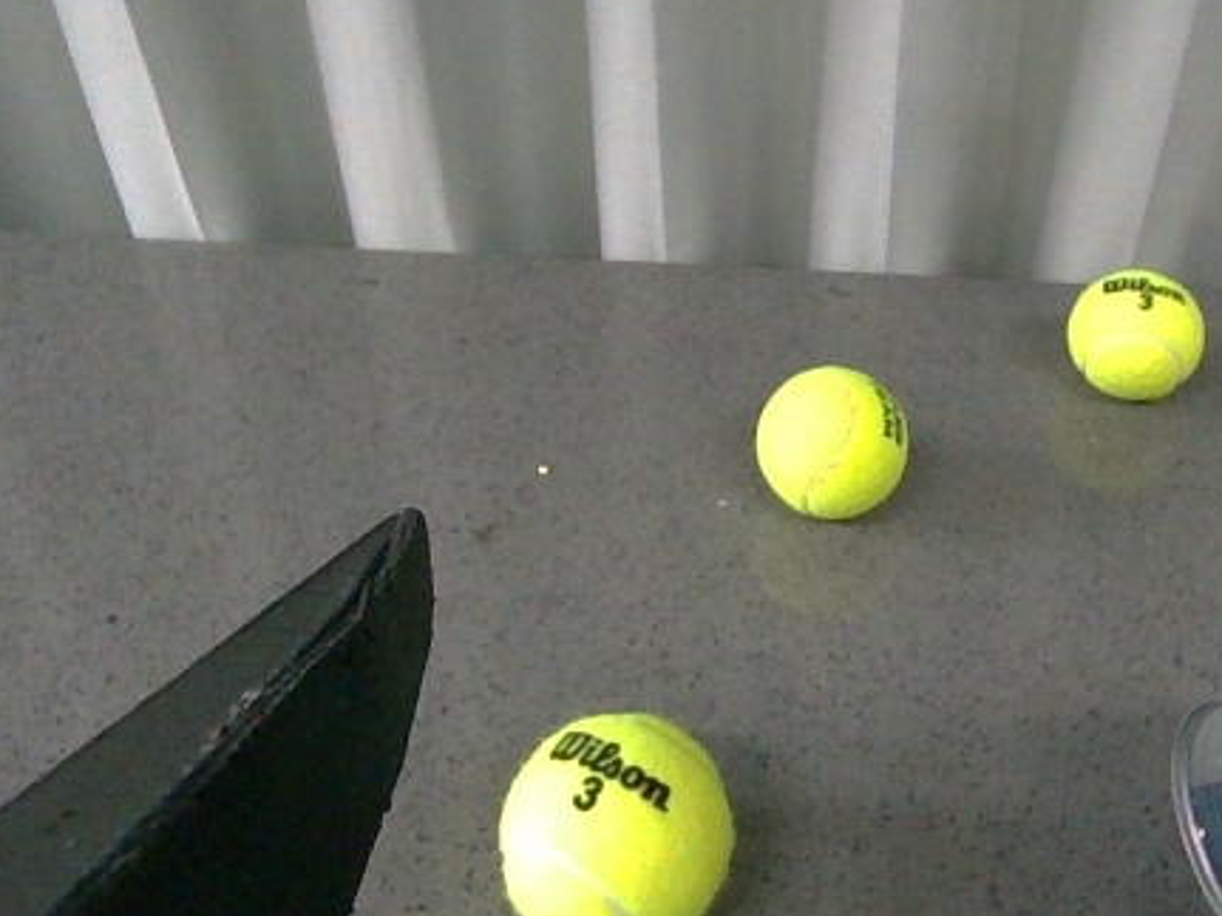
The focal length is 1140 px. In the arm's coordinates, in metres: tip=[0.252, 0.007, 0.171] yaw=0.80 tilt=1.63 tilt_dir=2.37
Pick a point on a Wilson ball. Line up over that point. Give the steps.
Wilson ball: at (616, 838)
Spot straight below the gripper: below the picture
Gap right in the picture ≈ -0.049 m
Gap up in the picture ≈ 0.132 m
Picture right, in the arm's axes = (cos(yaw), sin(yaw)) = (cos(0.80), sin(0.80)) = (0.697, 0.717)
Picture up, in the arm's axes = (-sin(yaw), cos(yaw)) = (-0.717, 0.697)
Move = gap right · picture right + gap up · picture up = -0.049 · (0.697, 0.717) + 0.132 · (-0.717, 0.697) = (-0.129, 0.057) m
New position = tip + move = (0.252, 0.007) + (-0.129, 0.057) = (0.123, 0.064) m
Length of the move = √((-0.129)² + 0.057²) = 0.141 m
Lined up to begin with (within 0.02 m)? 0.141 ≥ 0.02, so no
